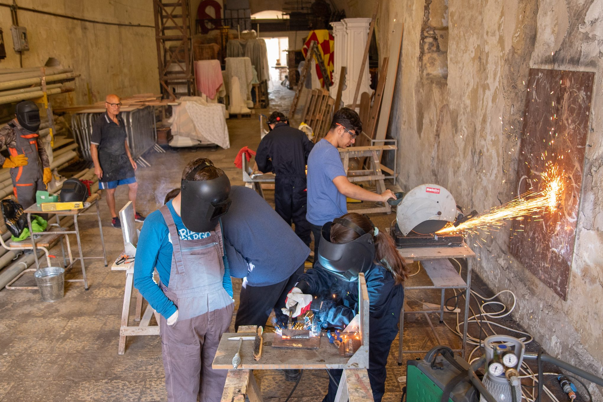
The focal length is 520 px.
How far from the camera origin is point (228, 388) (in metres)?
2.32

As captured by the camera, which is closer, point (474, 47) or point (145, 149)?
point (474, 47)

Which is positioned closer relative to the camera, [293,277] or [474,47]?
[293,277]

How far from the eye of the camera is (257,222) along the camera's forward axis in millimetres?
2994

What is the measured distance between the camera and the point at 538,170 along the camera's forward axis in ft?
13.2

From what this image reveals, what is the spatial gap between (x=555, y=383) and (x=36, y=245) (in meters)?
4.86

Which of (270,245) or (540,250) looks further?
(540,250)

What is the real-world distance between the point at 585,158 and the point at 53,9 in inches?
409

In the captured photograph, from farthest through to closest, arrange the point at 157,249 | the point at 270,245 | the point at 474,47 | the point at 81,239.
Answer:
the point at 81,239 → the point at 474,47 → the point at 270,245 → the point at 157,249

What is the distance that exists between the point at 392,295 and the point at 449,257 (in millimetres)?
996

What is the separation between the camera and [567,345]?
3.62 meters

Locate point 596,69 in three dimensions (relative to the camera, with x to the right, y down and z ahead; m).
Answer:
(1.83, -0.81, 3.29)

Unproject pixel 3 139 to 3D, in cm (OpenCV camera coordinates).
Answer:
(-329, -68, 567)

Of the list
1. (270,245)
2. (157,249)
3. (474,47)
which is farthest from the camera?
(474,47)

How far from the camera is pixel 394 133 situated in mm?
9040

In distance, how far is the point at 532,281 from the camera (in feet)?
13.6

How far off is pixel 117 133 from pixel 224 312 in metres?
4.49

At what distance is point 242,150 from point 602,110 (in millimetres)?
4194

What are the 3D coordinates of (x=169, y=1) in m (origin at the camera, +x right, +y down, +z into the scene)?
(-4.68, -7.05, 18.46)

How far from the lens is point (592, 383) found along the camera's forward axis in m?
3.33

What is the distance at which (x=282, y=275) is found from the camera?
3.19 meters

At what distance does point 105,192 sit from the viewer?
8636mm

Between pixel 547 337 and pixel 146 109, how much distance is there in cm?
978
